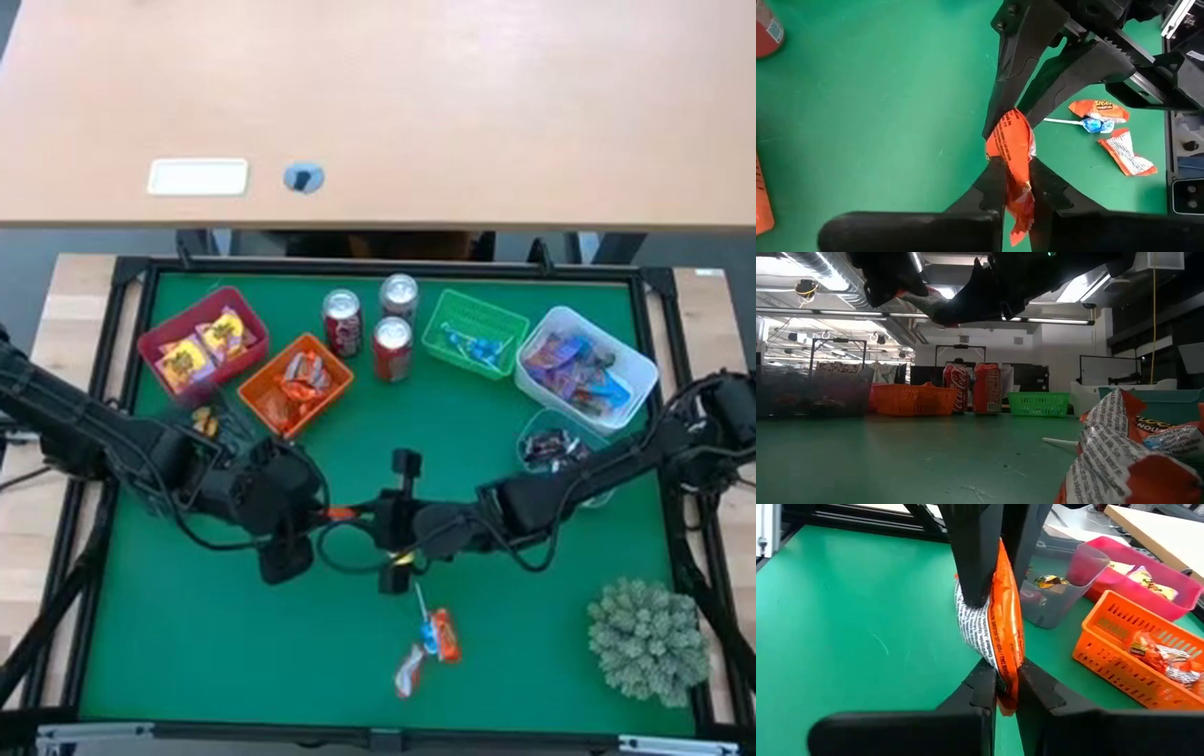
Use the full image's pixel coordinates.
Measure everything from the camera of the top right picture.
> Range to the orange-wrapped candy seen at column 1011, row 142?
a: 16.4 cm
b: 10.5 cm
b
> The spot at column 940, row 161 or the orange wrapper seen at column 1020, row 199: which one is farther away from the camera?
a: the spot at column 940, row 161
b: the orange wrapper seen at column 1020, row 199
a
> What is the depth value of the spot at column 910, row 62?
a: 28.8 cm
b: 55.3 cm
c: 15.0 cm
a
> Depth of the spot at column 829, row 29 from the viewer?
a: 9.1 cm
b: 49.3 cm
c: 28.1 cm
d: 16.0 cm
c
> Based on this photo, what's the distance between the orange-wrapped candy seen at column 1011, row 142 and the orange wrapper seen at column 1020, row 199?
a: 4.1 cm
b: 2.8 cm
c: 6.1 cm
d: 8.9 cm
b
